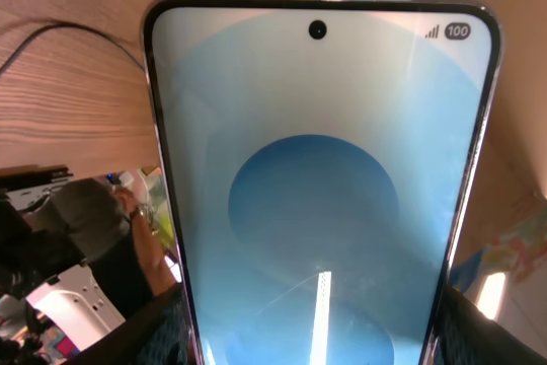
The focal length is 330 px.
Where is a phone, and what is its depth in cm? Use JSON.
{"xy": [321, 96], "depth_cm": 7.2}
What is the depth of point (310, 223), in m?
0.085
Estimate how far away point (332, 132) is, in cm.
7.5
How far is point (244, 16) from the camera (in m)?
0.067
